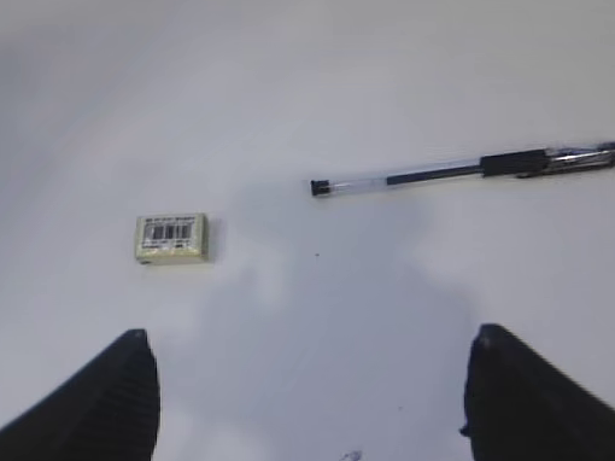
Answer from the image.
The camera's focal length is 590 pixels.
The gap between the jaw tips and the eraser near (173, 239) is about 168 millimeters.
